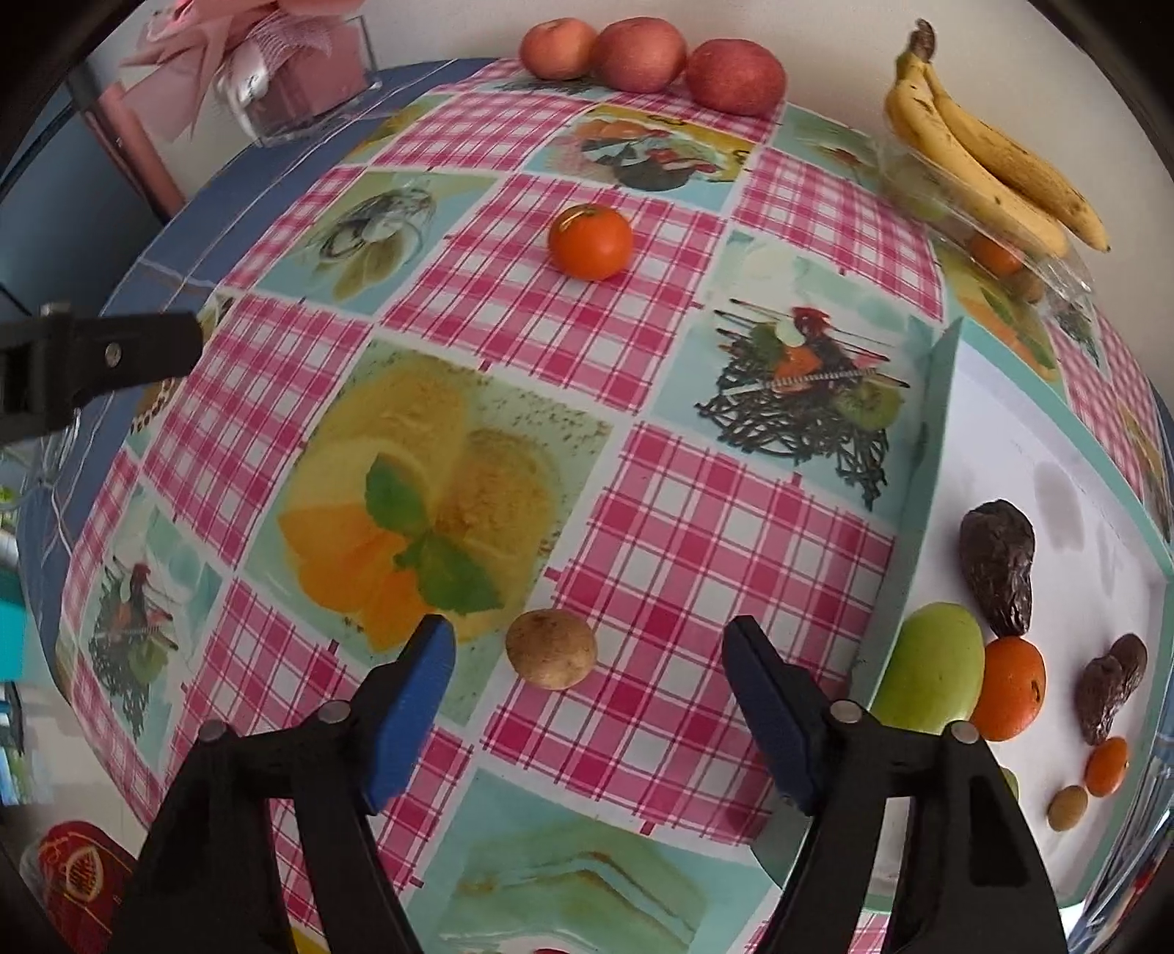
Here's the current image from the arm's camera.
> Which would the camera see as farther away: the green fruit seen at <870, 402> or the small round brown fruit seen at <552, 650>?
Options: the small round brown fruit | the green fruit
the green fruit
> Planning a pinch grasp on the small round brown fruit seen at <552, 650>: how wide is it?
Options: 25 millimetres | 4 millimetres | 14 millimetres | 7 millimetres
25 millimetres
